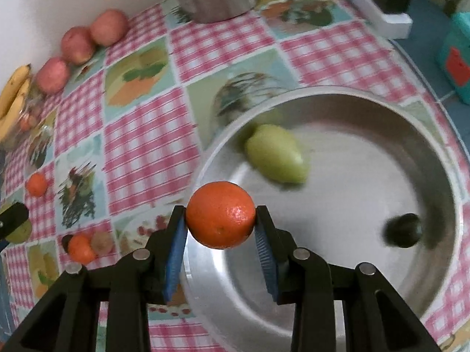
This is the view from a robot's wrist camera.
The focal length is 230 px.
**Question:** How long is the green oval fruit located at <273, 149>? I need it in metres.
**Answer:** 0.053m

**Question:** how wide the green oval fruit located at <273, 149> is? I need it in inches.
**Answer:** 1.5in

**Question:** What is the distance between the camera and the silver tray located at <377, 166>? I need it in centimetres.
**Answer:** 15.5cm

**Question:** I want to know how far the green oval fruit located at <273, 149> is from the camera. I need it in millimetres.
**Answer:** 158mm

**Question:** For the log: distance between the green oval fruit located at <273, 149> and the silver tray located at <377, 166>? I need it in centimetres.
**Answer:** 9.5cm

